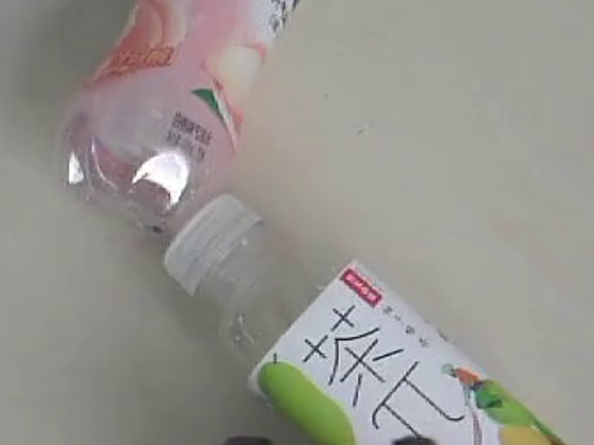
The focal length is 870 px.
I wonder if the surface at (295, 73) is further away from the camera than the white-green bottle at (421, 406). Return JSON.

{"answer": true}

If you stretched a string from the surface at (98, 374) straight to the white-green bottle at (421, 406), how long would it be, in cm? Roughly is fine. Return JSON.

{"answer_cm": 14}

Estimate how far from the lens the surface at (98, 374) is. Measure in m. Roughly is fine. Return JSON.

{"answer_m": 0.36}

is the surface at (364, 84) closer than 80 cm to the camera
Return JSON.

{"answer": true}

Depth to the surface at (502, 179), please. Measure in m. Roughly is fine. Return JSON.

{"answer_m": 0.39}

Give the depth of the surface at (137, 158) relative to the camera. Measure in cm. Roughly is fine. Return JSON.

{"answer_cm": 33}

